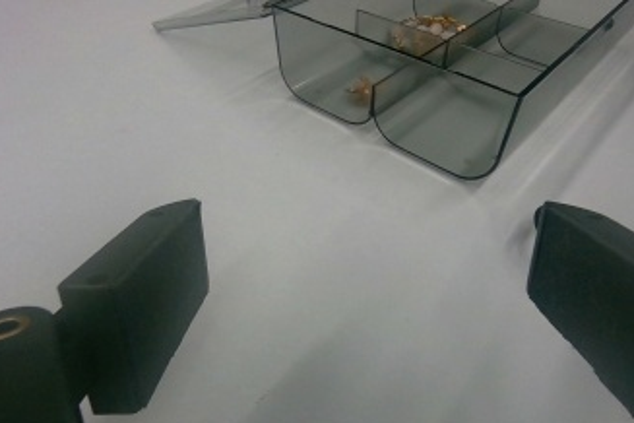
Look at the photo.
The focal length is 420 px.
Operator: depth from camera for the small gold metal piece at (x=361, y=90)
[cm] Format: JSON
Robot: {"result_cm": 19}
